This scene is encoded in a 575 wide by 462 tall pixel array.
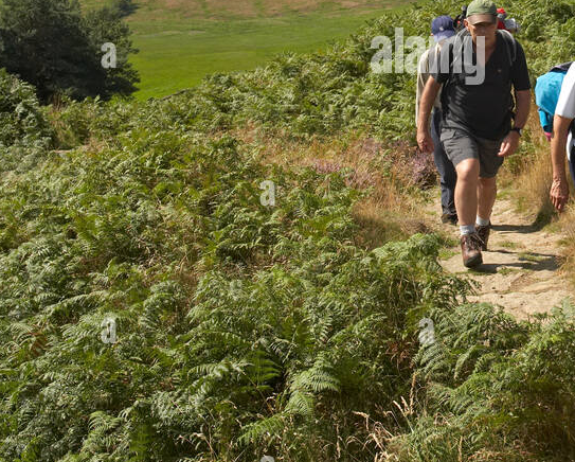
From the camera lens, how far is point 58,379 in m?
5.62

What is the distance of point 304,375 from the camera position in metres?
4.90

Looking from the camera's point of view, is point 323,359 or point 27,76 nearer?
point 323,359

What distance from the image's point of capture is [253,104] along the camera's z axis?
13.8 metres

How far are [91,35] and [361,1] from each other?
31.9 metres

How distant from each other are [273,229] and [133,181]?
7.36 feet

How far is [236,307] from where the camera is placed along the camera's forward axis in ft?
19.2

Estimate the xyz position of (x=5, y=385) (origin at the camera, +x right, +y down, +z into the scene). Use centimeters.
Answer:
(-171, 92, 583)

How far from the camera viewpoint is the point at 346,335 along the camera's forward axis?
17.7ft

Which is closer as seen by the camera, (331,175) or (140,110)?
(331,175)

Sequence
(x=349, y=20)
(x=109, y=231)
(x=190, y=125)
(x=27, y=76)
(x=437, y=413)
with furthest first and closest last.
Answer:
(x=349, y=20) > (x=27, y=76) > (x=190, y=125) > (x=109, y=231) > (x=437, y=413)

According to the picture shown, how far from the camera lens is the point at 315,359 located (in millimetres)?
5230

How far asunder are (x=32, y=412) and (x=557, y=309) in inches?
125

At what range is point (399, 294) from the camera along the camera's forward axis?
19.2 ft

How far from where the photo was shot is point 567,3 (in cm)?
1366

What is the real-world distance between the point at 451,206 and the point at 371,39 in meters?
7.86

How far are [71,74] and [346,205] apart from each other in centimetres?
4035

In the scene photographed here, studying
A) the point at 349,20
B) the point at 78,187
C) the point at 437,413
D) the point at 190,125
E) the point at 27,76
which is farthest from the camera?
the point at 349,20

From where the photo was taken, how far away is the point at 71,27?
47.2 metres

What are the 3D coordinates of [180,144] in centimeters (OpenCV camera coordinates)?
(-127, -106, 1050)

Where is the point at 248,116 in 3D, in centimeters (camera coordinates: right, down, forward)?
(-60, -181, 1341)

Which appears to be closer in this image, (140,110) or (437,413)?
(437,413)

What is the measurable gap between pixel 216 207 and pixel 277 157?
228 cm
